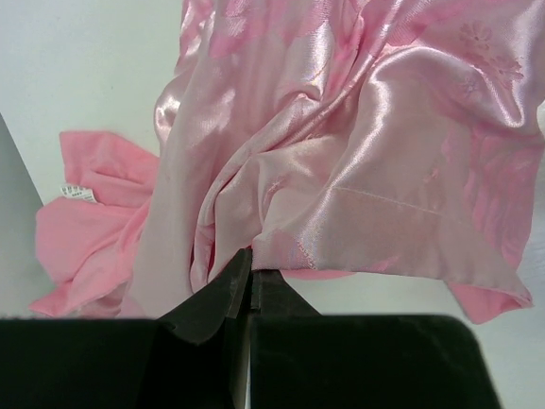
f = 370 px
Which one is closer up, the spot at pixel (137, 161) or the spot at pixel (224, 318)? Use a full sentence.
The nearer to the camera, of the spot at pixel (137, 161) and the spot at pixel (224, 318), is the spot at pixel (224, 318).
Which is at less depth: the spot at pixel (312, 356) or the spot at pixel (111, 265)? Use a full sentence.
Between the spot at pixel (111, 265) and the spot at pixel (312, 356), the nearer to the camera turns out to be the spot at pixel (312, 356).
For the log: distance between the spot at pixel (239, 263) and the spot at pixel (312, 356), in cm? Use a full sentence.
The spot at pixel (239, 263) and the spot at pixel (312, 356) are 9.3 cm apart.
